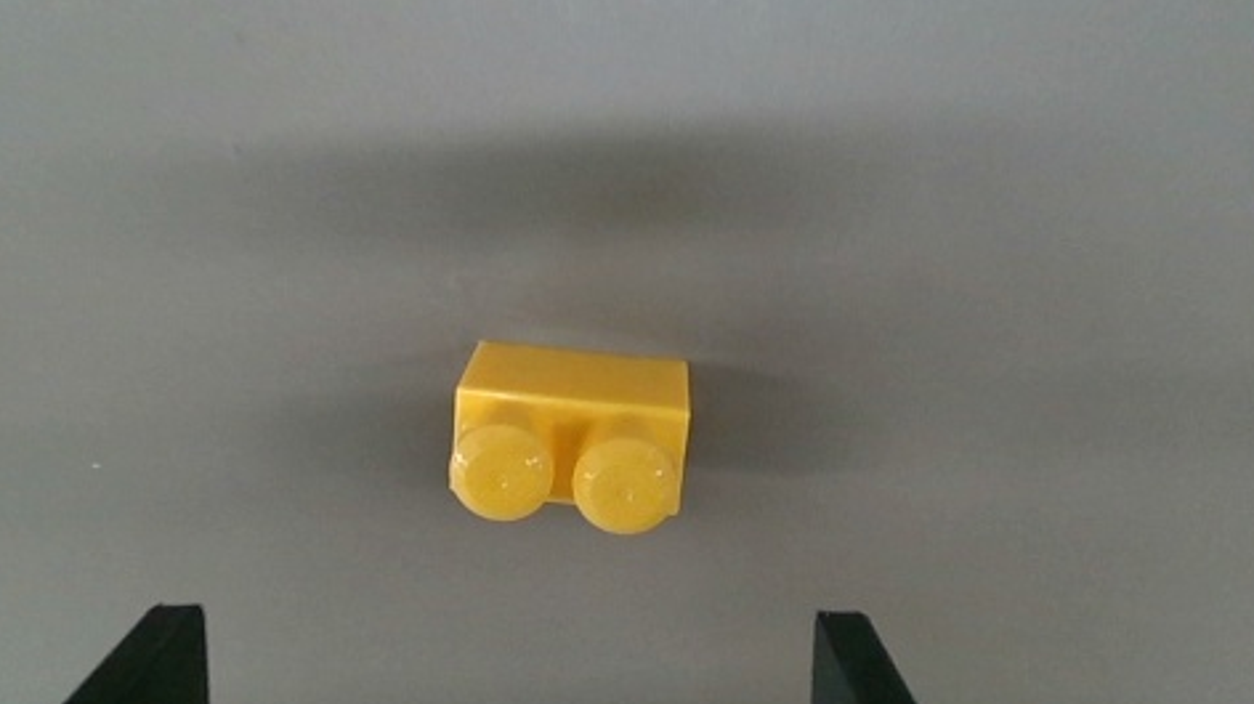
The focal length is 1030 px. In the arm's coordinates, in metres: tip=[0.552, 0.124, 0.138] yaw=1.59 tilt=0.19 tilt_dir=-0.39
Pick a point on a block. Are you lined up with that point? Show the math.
Block: at (556, 426)
Going straight down, the gripper lands at: (580, 330)
Offset right in the picture ≈ -0.003 m
Offset up in the picture ≈ -0.012 m
Picture right, in the arm's axes = (cos(yaw), sin(yaw)) = (cos(1.59), sin(1.59)) = (-0.019, 1.000)
Picture up, in the arm's axes = (-sin(yaw), cos(yaw)) = (-1.000, -0.019)
Move = offset right × picture right + offset up × picture up = -0.003 × (-0.019, 1.000) + (-0.012) × (-1.000, -0.019) = (0.012, -0.003) m
Target = tip + move = (0.552, 0.124) + (0.012, -0.003) = (0.564, 0.121) m
Distance to move = √(0.012² + (-0.003)²) = 0.012 m
Lined up (within 0.02 m)? 0.012 < 0.02, so yes
